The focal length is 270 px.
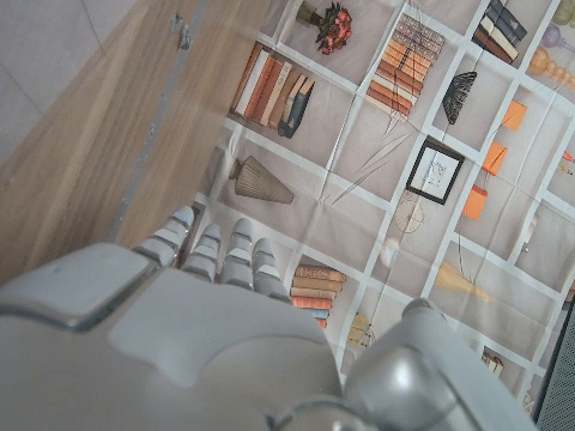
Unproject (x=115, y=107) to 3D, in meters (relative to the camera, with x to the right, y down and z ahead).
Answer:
(-0.118, -0.068, 0.178)

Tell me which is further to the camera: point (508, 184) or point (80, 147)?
point (508, 184)

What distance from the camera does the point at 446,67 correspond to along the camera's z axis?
1.941 ft

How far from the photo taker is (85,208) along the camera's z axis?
18.3cm

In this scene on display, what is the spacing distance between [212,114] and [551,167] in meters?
0.73

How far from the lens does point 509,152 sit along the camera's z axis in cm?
61.4

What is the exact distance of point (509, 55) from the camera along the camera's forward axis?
0.61 metres

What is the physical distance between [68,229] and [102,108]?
79 mm

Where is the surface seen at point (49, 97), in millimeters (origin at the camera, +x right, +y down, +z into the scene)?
(-117, -53, 126)

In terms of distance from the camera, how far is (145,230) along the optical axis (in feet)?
1.02

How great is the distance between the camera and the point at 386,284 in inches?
22.87

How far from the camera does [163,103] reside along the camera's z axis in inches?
9.64

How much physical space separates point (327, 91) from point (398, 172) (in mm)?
216

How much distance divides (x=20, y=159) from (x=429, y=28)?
711mm

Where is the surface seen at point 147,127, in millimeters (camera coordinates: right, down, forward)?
(-124, -71, 231)

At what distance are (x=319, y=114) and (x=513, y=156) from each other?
0.44 m

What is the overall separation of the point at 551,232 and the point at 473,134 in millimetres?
276

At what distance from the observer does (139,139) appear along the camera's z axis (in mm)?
224

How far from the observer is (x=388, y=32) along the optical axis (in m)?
0.57

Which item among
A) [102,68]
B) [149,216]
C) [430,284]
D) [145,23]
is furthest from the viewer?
[430,284]

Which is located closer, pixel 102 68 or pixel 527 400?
pixel 102 68

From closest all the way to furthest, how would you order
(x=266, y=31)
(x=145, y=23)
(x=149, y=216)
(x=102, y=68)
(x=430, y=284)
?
(x=102, y=68) → (x=145, y=23) → (x=149, y=216) → (x=266, y=31) → (x=430, y=284)

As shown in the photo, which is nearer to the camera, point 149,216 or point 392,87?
point 149,216
